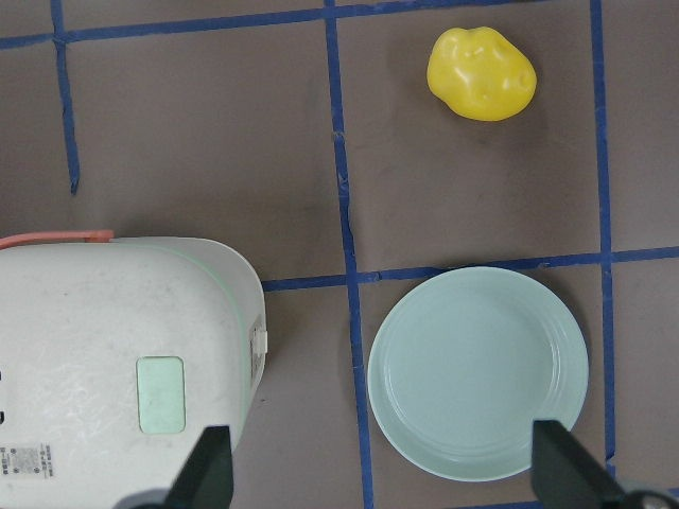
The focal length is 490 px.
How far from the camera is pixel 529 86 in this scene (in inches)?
16.05

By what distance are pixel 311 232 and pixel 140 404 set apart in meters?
0.222

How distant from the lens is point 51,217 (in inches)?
17.80

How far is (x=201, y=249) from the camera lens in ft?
1.170

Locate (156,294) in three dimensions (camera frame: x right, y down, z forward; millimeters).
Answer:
(-107, 24, 278)

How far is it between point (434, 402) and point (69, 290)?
32.8cm

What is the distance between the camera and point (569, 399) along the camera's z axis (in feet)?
1.505

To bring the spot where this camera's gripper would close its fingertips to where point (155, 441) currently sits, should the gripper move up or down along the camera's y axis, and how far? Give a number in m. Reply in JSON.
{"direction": "down", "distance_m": 0.050}

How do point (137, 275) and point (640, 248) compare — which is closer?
point (137, 275)

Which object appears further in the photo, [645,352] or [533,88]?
[645,352]

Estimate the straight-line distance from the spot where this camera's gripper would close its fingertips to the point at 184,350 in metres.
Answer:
0.159

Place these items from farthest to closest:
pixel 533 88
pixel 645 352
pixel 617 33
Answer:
pixel 645 352 → pixel 617 33 → pixel 533 88

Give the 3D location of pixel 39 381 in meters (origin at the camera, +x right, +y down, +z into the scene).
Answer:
(-0.173, 0.073, 0.276)

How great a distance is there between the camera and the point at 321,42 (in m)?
0.440

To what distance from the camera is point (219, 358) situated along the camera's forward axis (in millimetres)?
287

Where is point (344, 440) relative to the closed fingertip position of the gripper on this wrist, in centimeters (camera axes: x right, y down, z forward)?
(-1.2, 12.4, 31.6)

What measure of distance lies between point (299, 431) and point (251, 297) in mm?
170

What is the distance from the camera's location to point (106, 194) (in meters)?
0.451

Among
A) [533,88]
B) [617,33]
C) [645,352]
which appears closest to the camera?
[533,88]

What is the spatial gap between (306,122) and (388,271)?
157mm

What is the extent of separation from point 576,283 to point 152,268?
0.376 meters

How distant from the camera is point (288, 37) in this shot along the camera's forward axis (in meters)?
0.439

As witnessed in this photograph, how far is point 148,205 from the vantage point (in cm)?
45.2

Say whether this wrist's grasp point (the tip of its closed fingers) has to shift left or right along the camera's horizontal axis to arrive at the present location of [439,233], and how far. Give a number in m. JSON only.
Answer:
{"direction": "right", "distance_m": 0.077}

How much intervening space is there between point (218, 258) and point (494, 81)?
262 mm

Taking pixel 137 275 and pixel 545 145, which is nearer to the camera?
pixel 137 275

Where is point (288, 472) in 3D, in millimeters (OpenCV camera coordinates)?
(-56, 216, 478)
